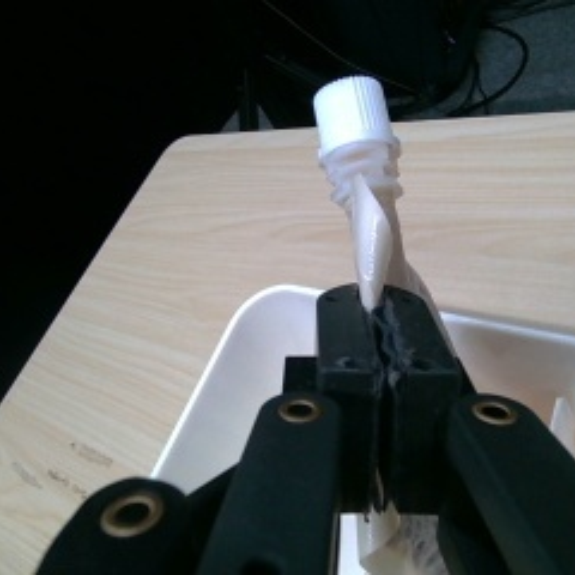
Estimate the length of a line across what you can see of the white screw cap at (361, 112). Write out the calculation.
Real size ≈ 1.4 cm
Edge pixels: (316, 120), (387, 108)
Size in pixels = √((387 − 316)² + (120 − 108)²) = 72 px
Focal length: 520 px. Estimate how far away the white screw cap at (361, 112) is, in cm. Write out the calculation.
Depth = focal length × real size ÷ size in pixels = 520 × 1.4 ÷ 72 = 10.1 cm
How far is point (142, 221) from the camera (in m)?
0.494
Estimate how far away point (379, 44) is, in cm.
121.0
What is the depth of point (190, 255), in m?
0.434
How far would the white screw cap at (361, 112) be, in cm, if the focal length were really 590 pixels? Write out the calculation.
Depth = focal length × real size ÷ size in pixels = 590 × 1.4 ÷ 72 = 11.5 cm
